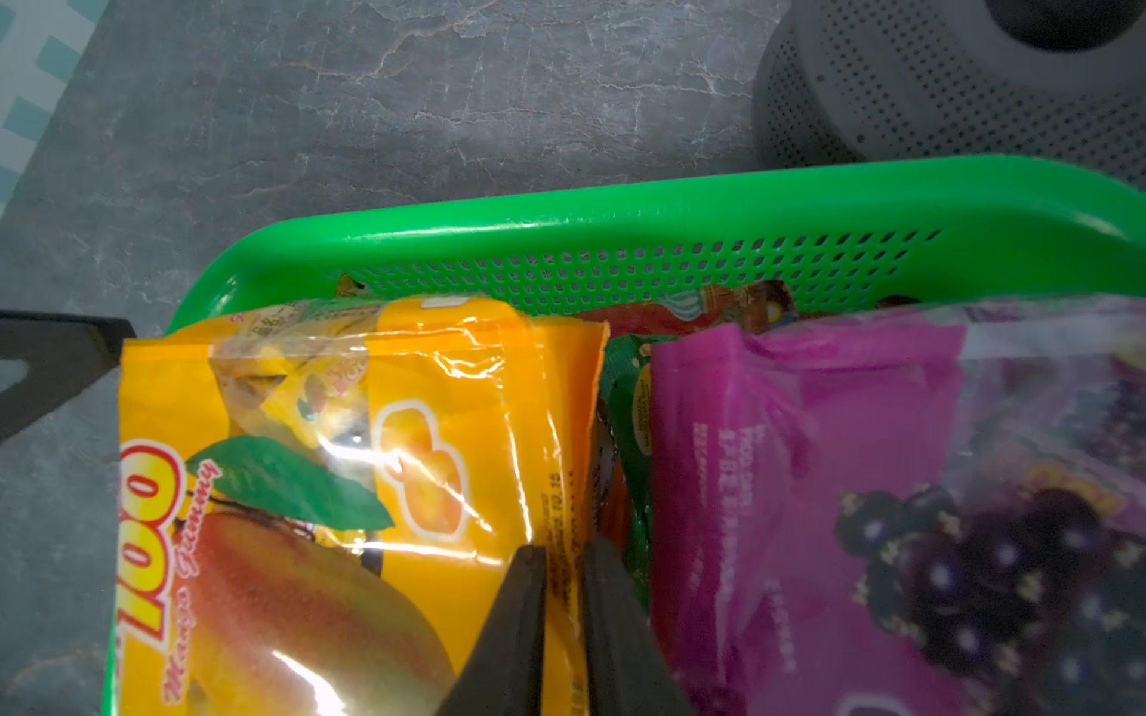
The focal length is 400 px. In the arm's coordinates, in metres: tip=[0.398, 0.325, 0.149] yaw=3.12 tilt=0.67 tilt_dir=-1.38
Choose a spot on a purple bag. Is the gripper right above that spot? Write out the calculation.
Purple bag: pixel (901, 463)
Spot straight below the gripper: (567, 577)
Gap right in the picture ≈ 0.071 m
Gap up in the picture ≈ 0.026 m
Picture right, in the arm's axes = (cos(yaw), sin(yaw)) = (cos(3.12), sin(3.12)) = (-1.000, 0.022)
Picture up, in the arm's axes = (-sin(yaw), cos(yaw)) = (-0.022, -1.000)
Move = gap right * picture right + gap up * picture up = 0.071 * (-1.000, 0.022) + 0.026 * (-0.022, -1.000) = (-0.072, -0.024) m
New position = tip + move = (0.398, 0.325) + (-0.072, -0.024) = (0.326, 0.301) m
Length of the move = sqrt((-0.072)^2 + (-0.024)^2) = 0.076 m
Lined up (within 0.02 m)? 0.076 >= 0.02, so no
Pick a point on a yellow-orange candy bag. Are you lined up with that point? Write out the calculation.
Yellow-orange candy bag: pixel (356, 446)
Spot straight below the gripper: (567, 577)
Gap right in the picture ≈ -0.055 m
Gap up in the picture ≈ 0.028 m
Picture right, in the arm's axes = (cos(yaw), sin(yaw)) = (cos(3.12), sin(3.12)) = (-1.000, 0.022)
Picture up, in the arm's axes = (-sin(yaw), cos(yaw)) = (-0.022, -1.000)
Move = gap right * picture right + gap up * picture up = -0.055 * (-1.000, 0.022) + 0.028 * (-0.022, -1.000) = (0.054, -0.029) m
New position = tip + move = (0.398, 0.325) + (0.054, -0.029) = (0.452, 0.296) m
Length of the move = sqrt(0.054^2 + (-0.029)^2) = 0.061 m
Lined up (within 0.02 m)? 0.061 >= 0.02, so no
